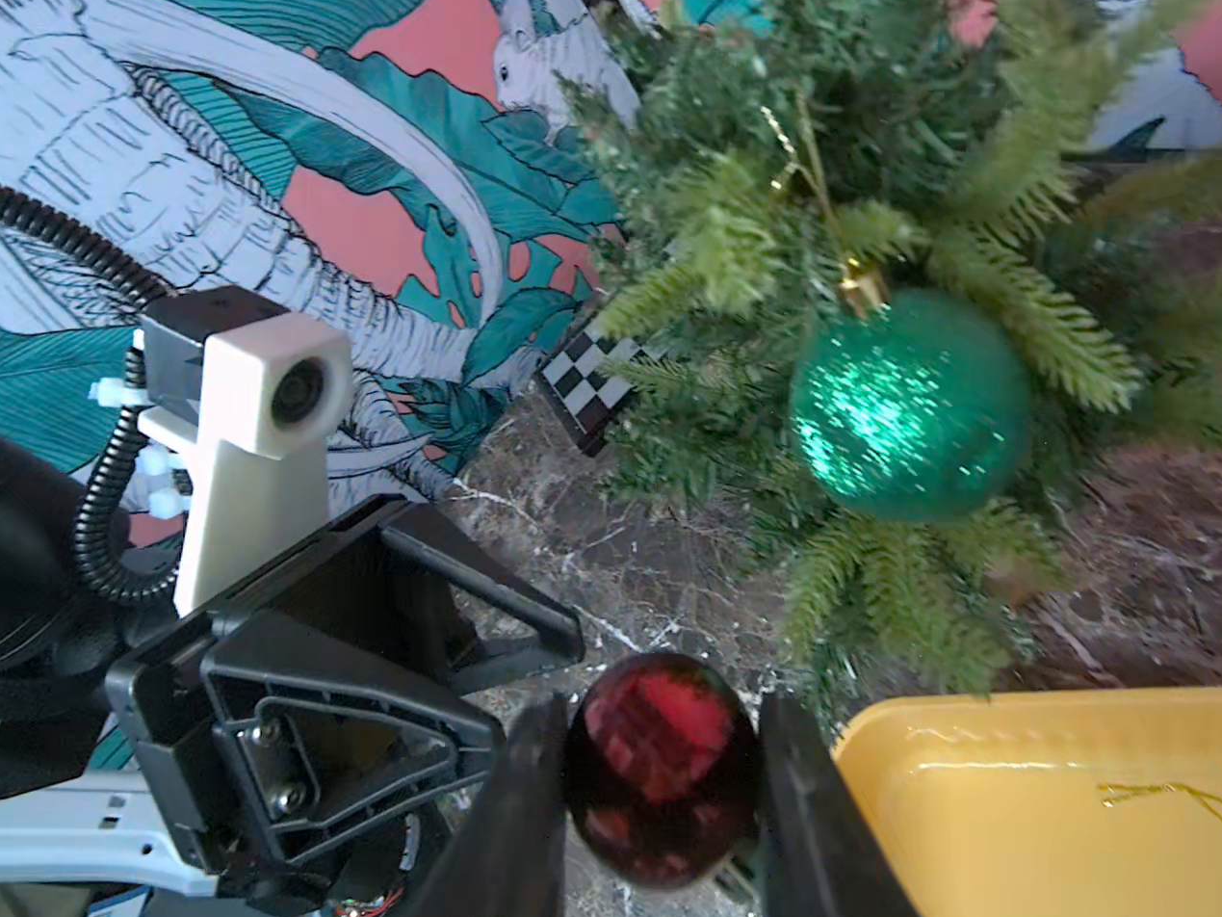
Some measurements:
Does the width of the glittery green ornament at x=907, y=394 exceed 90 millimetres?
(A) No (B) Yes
A

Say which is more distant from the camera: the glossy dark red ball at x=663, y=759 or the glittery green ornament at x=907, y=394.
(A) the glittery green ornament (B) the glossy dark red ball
A

